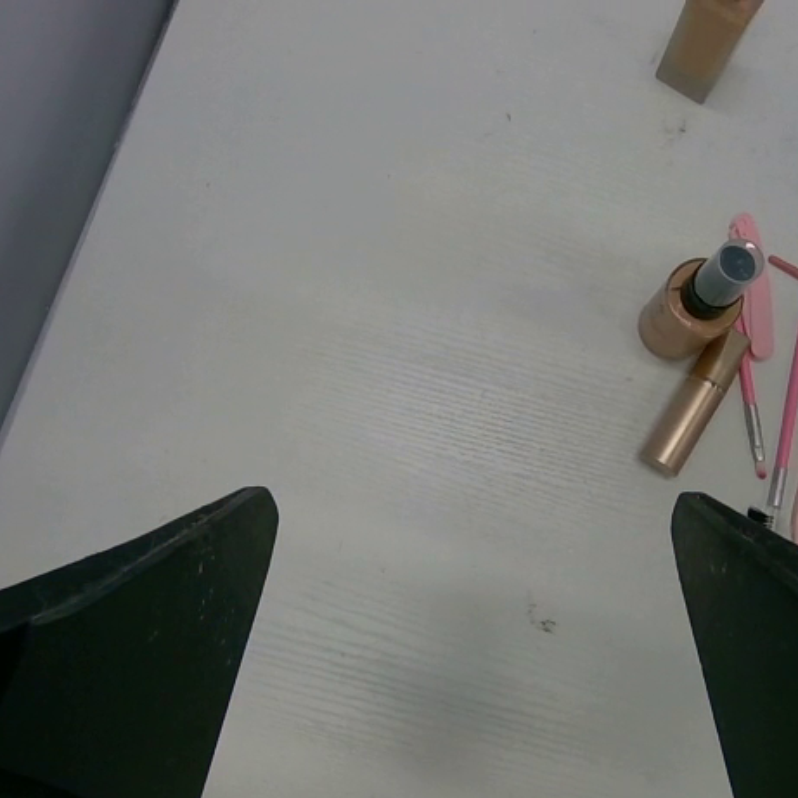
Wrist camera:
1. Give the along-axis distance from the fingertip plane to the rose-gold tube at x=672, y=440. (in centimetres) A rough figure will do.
~12cm.
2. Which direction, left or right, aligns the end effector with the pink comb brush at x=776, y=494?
Right.
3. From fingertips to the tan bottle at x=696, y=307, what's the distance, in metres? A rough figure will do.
~0.18m.
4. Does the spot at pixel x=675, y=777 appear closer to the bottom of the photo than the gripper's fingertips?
Yes.
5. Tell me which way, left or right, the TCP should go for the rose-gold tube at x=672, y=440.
Right.
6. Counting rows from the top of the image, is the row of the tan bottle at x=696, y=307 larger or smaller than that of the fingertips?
Smaller.
